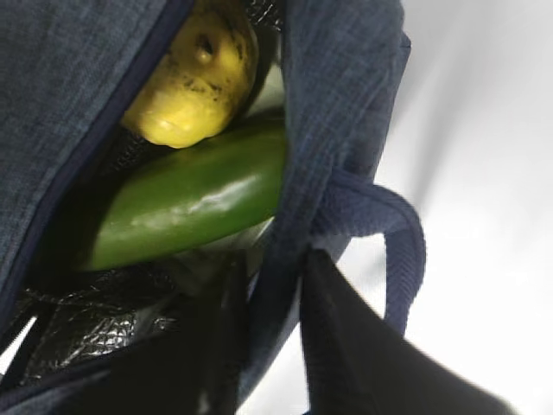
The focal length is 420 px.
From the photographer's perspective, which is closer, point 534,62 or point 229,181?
point 229,181

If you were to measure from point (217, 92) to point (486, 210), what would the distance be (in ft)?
0.600

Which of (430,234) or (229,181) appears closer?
(229,181)

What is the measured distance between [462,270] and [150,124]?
20.9cm

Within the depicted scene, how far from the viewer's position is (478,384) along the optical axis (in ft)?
0.909

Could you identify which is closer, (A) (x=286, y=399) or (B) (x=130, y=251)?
(B) (x=130, y=251)

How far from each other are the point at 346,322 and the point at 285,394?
0.260 metres

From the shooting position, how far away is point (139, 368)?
0.217 feet

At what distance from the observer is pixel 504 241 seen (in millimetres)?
264

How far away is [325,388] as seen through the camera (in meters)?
0.087

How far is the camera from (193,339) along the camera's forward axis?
75 mm

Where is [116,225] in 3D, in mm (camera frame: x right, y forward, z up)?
(-71, 186, -15)

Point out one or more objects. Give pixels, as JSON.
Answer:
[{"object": "cucumber", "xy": [186, 203]}]

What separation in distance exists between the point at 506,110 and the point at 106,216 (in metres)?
0.230

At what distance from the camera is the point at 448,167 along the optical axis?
10.50 inches

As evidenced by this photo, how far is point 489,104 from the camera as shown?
25.7cm

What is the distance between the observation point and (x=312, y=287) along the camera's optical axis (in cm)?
10.0

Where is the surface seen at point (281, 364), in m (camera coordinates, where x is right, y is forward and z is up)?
(0.002, 0.309, -0.125)
